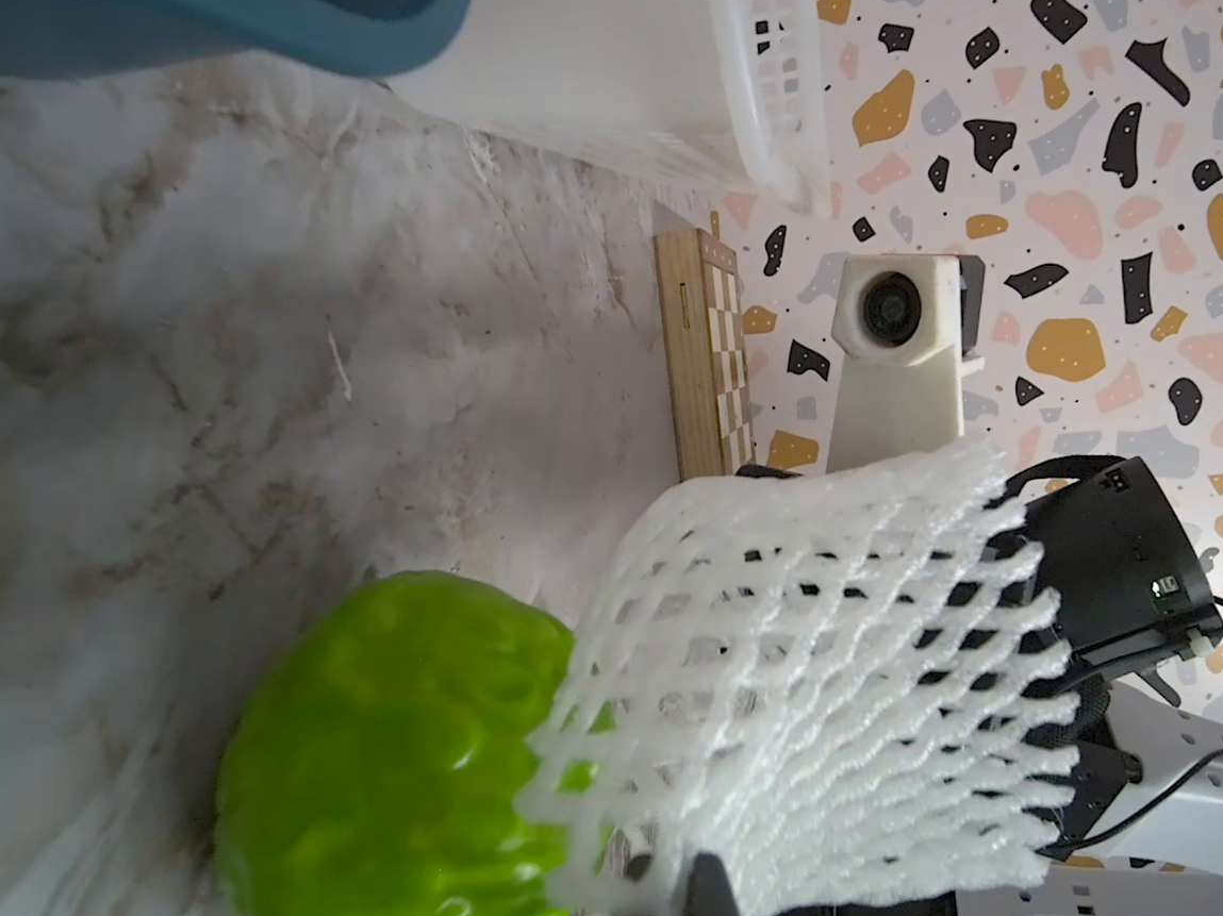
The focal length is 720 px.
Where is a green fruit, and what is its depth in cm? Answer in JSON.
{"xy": [382, 866], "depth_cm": 11.1}
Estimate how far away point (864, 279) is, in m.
0.22
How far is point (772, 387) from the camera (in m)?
0.69
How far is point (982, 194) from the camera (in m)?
0.61
